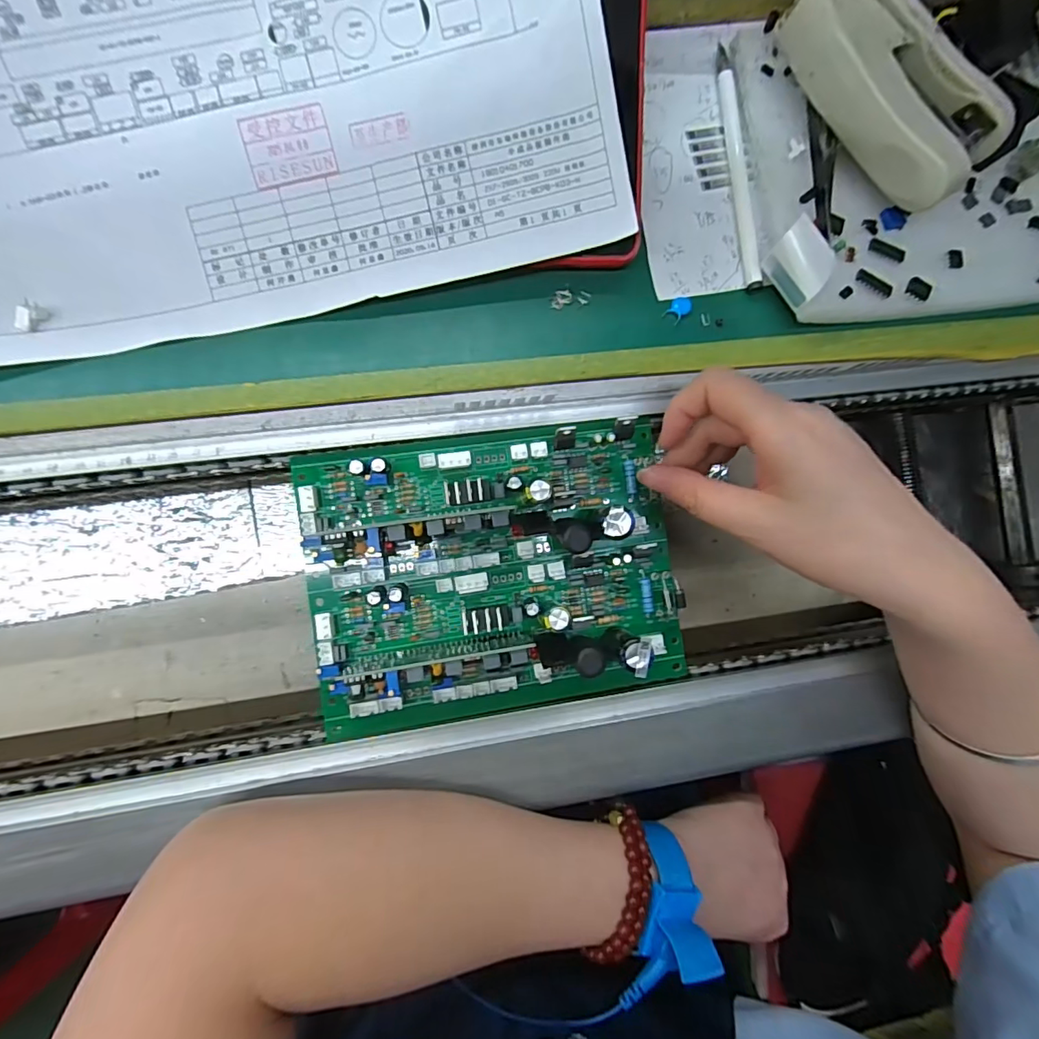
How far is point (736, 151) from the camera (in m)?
0.257
